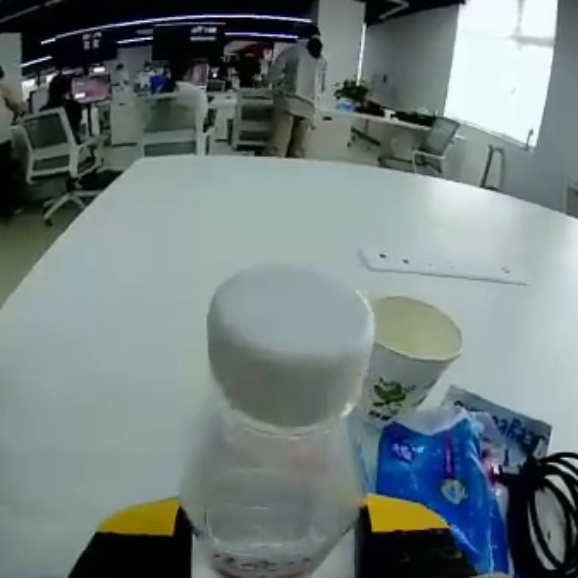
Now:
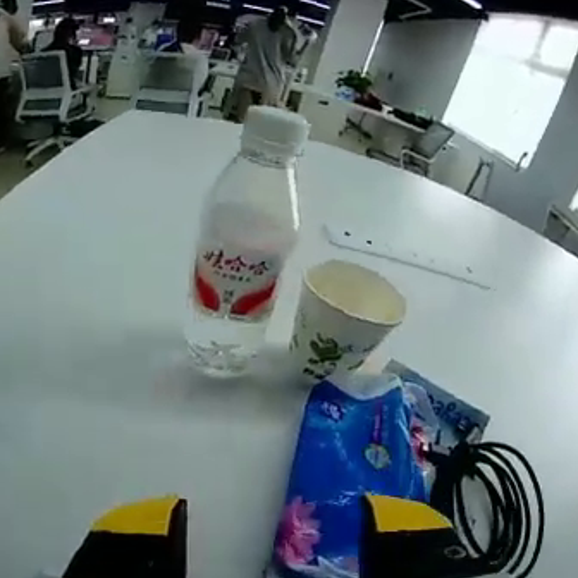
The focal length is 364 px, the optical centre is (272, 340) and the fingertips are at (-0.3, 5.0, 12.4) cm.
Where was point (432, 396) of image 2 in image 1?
[496, 417]
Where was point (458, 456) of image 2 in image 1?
[527, 473]
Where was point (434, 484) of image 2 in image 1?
[508, 505]
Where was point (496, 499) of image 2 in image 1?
[567, 507]
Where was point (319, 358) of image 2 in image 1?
[383, 401]
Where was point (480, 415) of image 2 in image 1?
[543, 425]
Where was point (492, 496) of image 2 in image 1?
[563, 504]
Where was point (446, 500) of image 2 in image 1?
[522, 520]
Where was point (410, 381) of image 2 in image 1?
[474, 409]
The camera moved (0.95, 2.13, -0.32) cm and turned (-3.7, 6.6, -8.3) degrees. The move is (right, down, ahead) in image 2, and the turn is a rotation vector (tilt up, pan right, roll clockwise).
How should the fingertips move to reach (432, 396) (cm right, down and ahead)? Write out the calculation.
In image 1: (496, 417)
Lens distortion: too large to triangulate
Depth ≈ 26.2 cm
Right of the camera ≈ 12.5 cm
Down from the camera ≈ 4.4 cm
From the fingertips = (right, down, depth) - fingertips = (12.5, 4.4, 26.2) - (-0.3, 5.0, 12.4) = (12.8, -0.6, 13.8) cm
Between the fingers? no
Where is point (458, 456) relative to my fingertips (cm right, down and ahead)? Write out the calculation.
In image 1: (527, 473)
Lens distortion: too large to triangulate
Depth ≈ 22.3 cm
Right of the camera ≈ 13.1 cm
Down from the camera ≈ 8.2 cm
From the fingertips = (right, down, depth) - fingertips = (13.1, 8.2, 22.3) - (-0.3, 5.0, 12.4) = (13.4, 3.2, 9.9) cm
Between the fingers? no
